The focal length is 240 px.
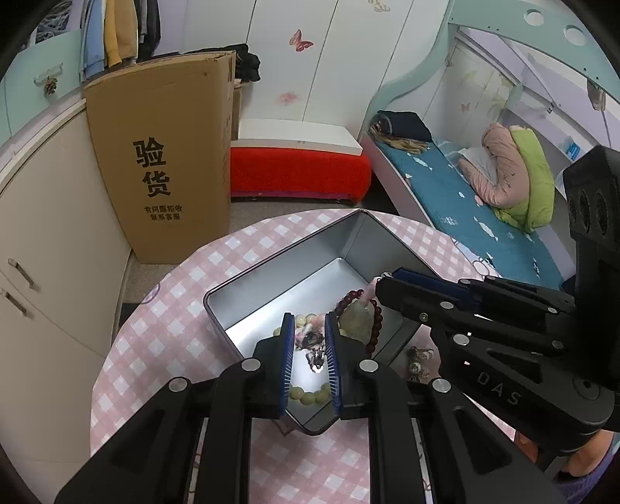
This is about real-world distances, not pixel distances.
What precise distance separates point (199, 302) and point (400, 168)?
1146 millimetres

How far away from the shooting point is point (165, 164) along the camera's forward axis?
602 millimetres

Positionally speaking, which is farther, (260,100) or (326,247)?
(260,100)

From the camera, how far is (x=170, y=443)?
0.041m

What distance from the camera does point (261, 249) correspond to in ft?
0.766

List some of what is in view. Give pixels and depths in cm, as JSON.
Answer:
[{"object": "small charm", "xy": [310, 341], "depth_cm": 18.1}, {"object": "metal tin", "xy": [271, 271], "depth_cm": 15.9}]

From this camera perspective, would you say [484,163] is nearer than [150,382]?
No

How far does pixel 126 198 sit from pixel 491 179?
1.802 meters

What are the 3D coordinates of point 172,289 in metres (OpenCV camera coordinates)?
(-0.123, 0.025, 0.186)

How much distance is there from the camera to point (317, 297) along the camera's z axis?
21.4 centimetres

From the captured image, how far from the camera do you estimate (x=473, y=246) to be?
0.817 m

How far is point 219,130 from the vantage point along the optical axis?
1.916ft

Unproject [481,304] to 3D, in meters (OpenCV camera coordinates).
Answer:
(0.100, 0.026, 0.114)

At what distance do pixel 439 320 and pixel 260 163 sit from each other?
3.701 feet

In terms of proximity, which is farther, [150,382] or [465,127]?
[465,127]

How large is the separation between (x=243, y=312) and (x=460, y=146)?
1962mm

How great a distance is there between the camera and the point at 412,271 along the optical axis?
0.146m

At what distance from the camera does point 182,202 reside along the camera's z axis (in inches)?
28.99
